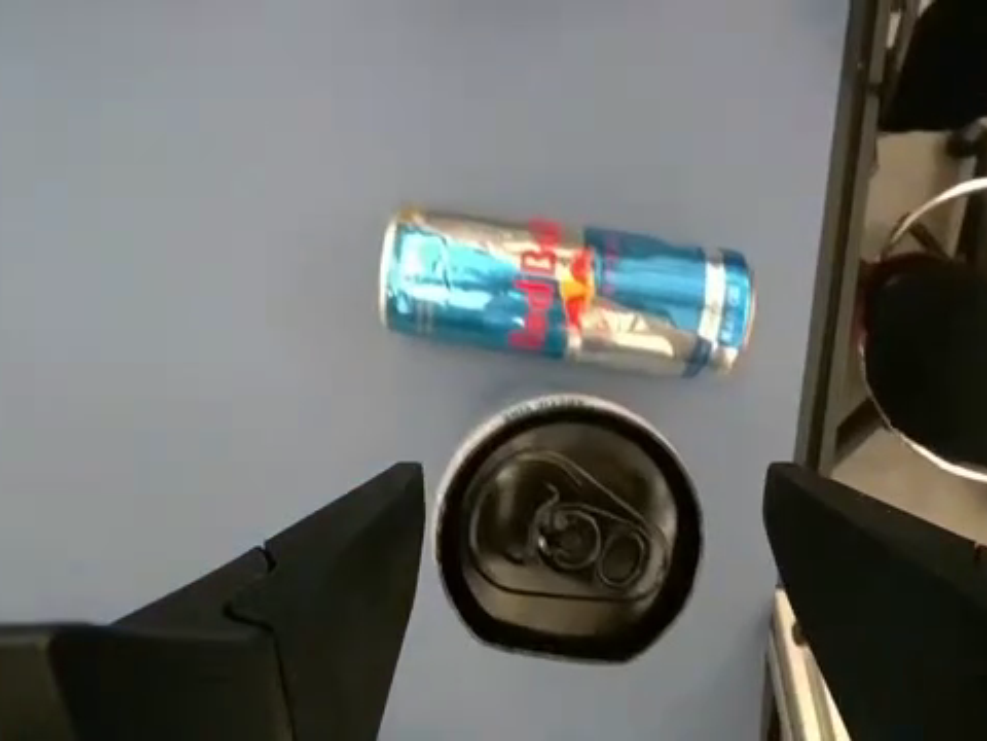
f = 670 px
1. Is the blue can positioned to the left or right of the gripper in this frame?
Right
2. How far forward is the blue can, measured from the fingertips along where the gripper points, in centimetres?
14.2 centimetres
